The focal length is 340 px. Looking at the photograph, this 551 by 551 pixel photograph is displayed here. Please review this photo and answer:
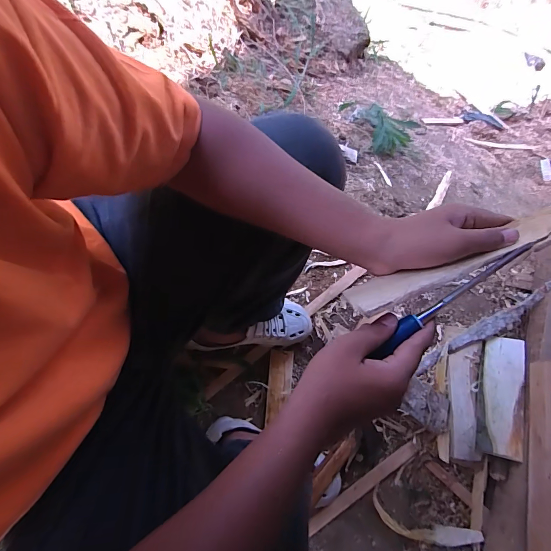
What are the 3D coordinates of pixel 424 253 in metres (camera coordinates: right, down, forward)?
(0.139, -0.020, 0.311)

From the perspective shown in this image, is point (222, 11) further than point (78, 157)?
Yes

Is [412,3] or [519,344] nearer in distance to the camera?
[519,344]

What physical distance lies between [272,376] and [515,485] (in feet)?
1.816

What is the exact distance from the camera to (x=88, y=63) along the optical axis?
226 millimetres

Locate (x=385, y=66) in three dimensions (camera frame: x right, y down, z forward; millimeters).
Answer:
(422, -788, 1303)

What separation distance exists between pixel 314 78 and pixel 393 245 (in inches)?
38.20

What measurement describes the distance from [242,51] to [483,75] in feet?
4.000

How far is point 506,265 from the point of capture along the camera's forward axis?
31.3cm

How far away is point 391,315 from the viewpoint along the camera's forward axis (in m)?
0.311

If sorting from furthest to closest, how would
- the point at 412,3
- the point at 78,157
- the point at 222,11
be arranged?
the point at 412,3, the point at 222,11, the point at 78,157

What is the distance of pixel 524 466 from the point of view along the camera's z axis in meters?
0.665

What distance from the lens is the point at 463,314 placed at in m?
0.843

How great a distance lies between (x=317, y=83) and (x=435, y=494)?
3.838 ft

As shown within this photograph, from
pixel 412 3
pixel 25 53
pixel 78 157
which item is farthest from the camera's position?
pixel 412 3

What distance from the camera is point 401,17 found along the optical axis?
1.621m

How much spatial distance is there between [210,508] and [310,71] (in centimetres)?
118.5

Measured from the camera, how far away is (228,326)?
621 millimetres

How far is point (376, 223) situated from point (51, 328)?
28.1 cm

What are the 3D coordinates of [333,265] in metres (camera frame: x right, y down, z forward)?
(0.148, -0.022, 0.839)

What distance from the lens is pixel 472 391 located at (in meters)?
0.745

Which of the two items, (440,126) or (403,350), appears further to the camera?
(440,126)

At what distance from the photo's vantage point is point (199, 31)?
94.5 cm
